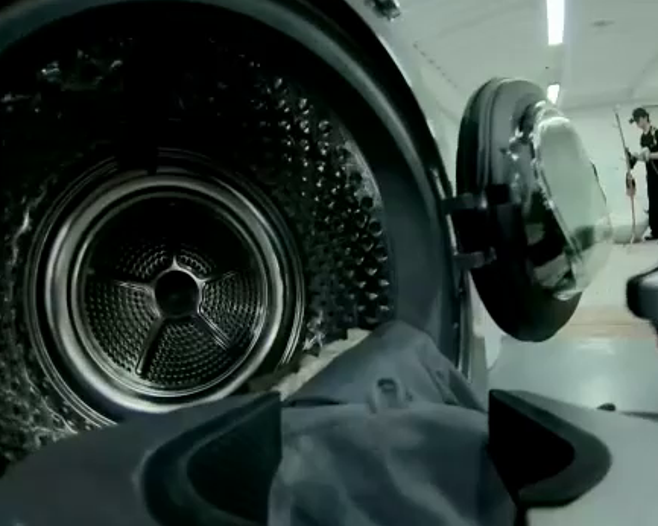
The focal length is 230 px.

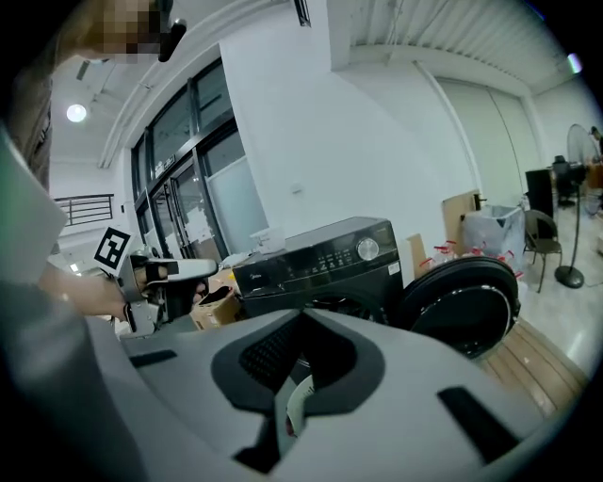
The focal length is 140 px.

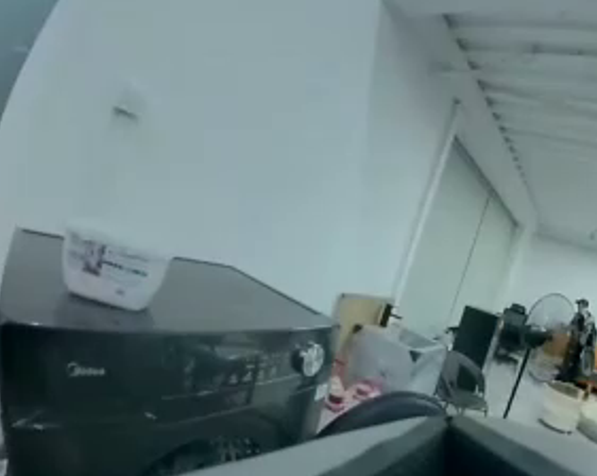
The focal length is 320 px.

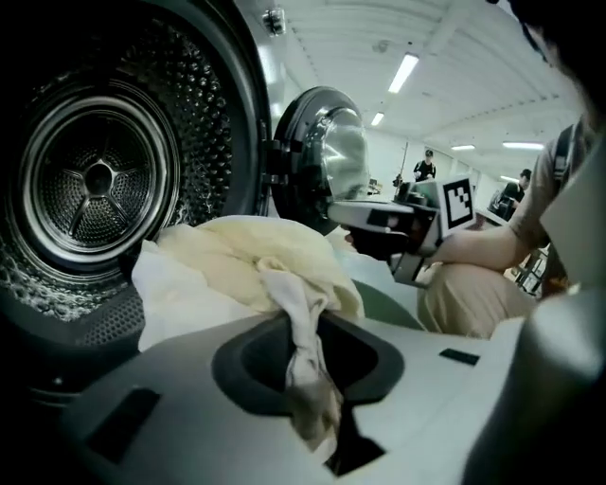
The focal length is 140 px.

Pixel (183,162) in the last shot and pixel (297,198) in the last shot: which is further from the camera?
pixel (183,162) in the last shot
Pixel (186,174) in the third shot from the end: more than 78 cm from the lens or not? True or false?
true
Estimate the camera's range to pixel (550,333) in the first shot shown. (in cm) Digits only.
25.1
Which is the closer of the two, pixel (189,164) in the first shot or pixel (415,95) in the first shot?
pixel (415,95) in the first shot
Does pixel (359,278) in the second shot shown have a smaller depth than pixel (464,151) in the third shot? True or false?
true
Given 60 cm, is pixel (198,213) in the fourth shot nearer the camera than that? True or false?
true
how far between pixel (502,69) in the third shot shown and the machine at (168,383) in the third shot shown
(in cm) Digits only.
257.2
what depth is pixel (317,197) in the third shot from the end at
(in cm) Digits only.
122.9
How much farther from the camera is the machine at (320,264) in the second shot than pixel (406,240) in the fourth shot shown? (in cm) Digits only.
27.1
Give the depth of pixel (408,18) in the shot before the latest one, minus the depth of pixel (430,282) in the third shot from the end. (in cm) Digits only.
138.4
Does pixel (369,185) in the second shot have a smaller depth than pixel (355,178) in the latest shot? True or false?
false
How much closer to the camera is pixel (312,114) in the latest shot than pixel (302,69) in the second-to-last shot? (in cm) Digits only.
118.6
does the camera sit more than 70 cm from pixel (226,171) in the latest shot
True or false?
false
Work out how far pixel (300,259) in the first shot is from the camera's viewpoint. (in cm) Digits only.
61.3
